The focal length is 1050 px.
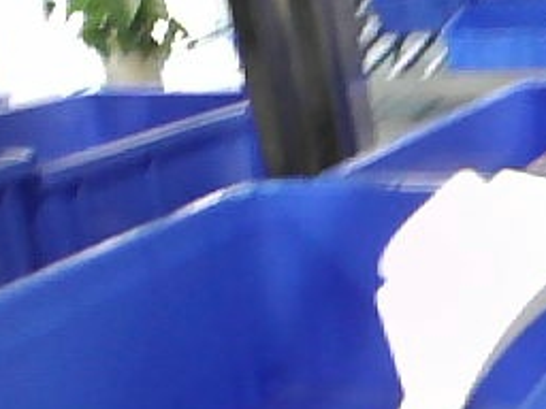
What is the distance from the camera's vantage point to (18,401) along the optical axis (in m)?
0.540

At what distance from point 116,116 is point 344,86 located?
0.354 meters

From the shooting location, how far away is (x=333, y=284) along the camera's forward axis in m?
0.719

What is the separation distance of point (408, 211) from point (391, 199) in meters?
0.014

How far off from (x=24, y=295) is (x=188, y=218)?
143 millimetres

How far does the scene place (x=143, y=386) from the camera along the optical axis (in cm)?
62.1

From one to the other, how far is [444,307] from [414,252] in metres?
0.027

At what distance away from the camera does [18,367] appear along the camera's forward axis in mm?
544

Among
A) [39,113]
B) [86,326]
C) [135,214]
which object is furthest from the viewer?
[39,113]

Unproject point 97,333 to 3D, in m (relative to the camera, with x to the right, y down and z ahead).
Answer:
(-0.096, 0.072, 0.595)

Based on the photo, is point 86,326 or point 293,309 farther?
point 293,309

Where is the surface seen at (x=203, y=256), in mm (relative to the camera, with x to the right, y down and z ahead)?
(-43, 33, 679)

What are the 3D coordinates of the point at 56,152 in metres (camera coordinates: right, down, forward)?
(-0.245, -0.059, 1.256)

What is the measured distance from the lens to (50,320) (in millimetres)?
566

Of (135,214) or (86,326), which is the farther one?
(135,214)

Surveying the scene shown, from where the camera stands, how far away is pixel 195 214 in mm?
676

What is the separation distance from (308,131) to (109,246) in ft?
1.547

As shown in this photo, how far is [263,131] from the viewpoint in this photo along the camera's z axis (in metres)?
1.046

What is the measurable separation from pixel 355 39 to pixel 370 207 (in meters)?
0.389

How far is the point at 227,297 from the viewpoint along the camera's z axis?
0.695 m

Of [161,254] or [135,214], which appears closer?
[161,254]

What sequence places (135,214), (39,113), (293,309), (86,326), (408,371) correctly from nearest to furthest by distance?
(408,371), (86,326), (293,309), (135,214), (39,113)

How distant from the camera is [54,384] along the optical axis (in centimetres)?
56.3
